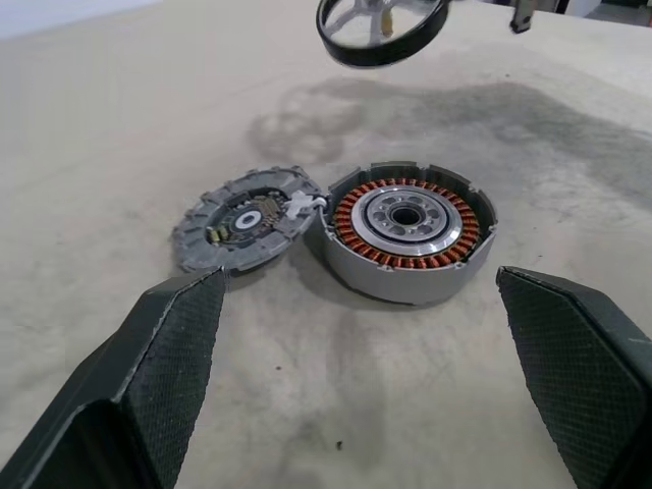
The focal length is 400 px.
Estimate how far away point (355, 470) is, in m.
0.145
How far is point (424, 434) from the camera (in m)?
0.154
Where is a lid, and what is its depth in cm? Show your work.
Pixel: (242, 223)
Opposite edges: (175, 258), (317, 187)
Size in the image = sqrt((317 - 175)^2 + (258 - 187)^2) = 159 px
Actual size ≈ 8.9 cm
Depth = focal length * actual size / size in the image = 400 * 8.9 / 159 = 22.4 cm
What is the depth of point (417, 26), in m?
0.211
